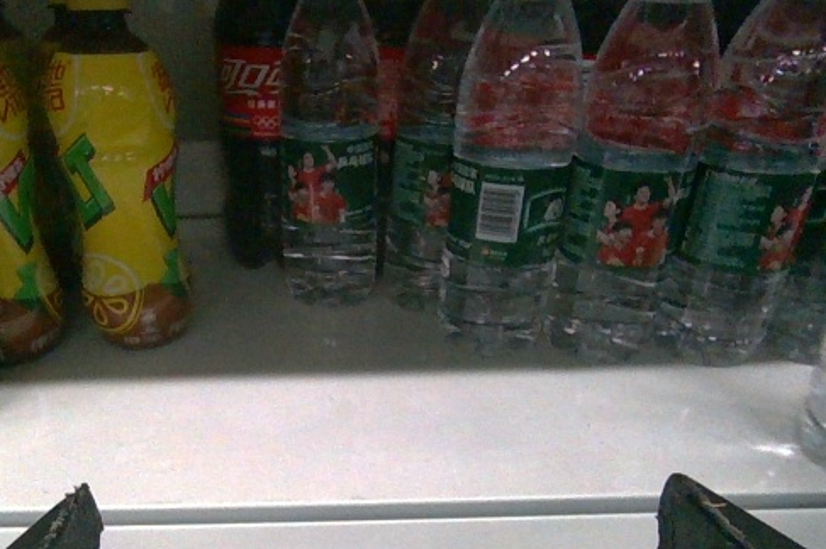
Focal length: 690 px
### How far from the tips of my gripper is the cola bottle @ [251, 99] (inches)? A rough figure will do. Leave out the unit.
16

